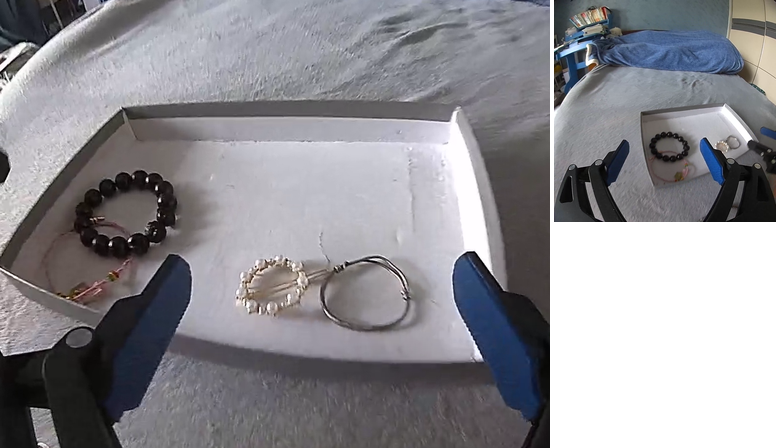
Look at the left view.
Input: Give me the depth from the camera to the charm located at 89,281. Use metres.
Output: Roughly 0.233 m.
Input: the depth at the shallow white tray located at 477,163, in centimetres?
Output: 20.2 cm or so.
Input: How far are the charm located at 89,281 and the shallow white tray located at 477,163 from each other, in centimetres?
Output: Estimated: 25.9 cm.
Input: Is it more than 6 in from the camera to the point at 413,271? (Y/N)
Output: Y
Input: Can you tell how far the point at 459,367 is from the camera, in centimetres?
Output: Roughly 13.5 cm.
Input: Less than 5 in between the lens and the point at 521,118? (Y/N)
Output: N
